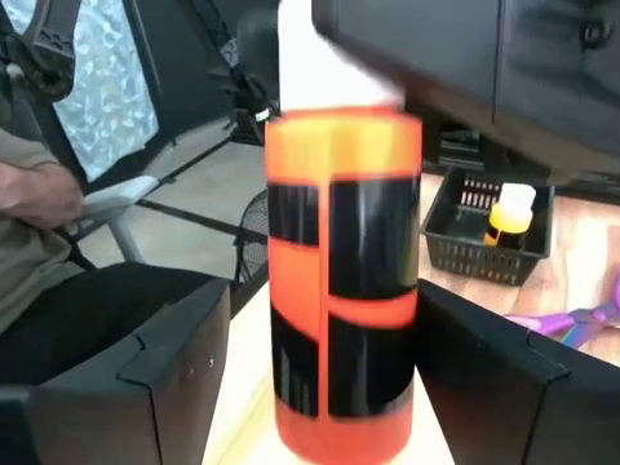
Q: Exercise: find the lateral displacement from the fingertips to the purple scissors.
(A) left 273 millimeters
(B) right 273 millimeters
A: B
Q: In the end effector frame, what up/down move lines me up with the upright bottle located at (342, 277)?
(A) up 20 millimeters
(B) down 20 millimeters
A: A
Q: Distance the end effector must still advance to draw even with the purple scissors?
(A) 321 millimeters
(B) 224 millimeters
(C) 459 millimeters
(D) 656 millimeters
A: B
Q: left/right distance from the fingertips to the small yellow bottle located at (508, 213)
(A) right 188 millimeters
(B) left 188 millimeters
A: A
Q: teleop check: sideways distance from claw to the basket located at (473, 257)?
(A) left 169 millimeters
(B) right 169 millimeters
A: B
Q: Looking down the gripper's axis, how far ahead of the tips is the small yellow bottle located at (508, 213)?
(A) 150 millimeters
(B) 262 millimeters
(C) 86 millimeters
(D) 49 millimeters
A: B
